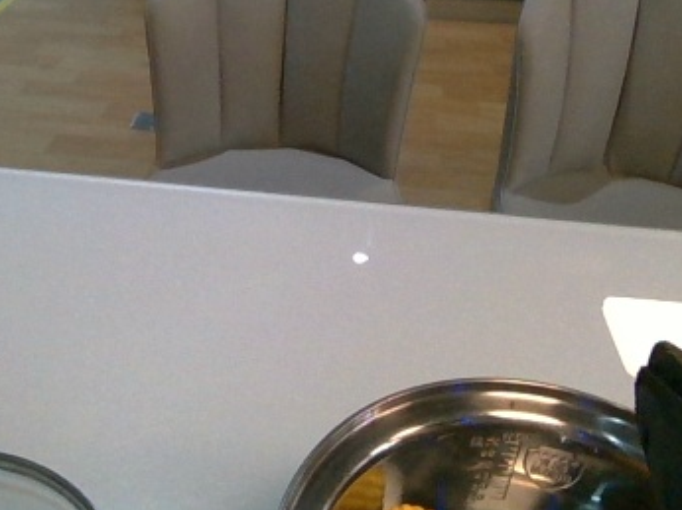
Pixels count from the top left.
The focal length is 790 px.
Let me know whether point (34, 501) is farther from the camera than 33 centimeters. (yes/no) yes
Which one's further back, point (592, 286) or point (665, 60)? point (665, 60)
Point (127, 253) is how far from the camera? approximately 72.1 centimeters
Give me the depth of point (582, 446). approximately 40.6 centimeters
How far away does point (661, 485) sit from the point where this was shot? approximately 10.3 centimeters
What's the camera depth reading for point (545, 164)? approximately 145.2 centimeters
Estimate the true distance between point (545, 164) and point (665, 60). approximately 26.0 centimeters
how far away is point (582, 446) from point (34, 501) approximately 32.6 centimeters
